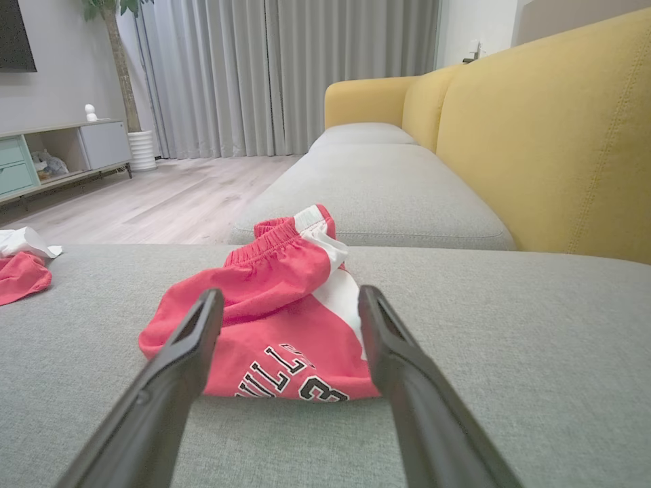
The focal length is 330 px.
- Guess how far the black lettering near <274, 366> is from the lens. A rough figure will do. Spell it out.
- One hundred ninety-four millimetres.
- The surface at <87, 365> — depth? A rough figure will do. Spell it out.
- Two hundred thirty-five millimetres.
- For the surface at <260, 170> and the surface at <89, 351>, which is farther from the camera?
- The surface at <260, 170>.
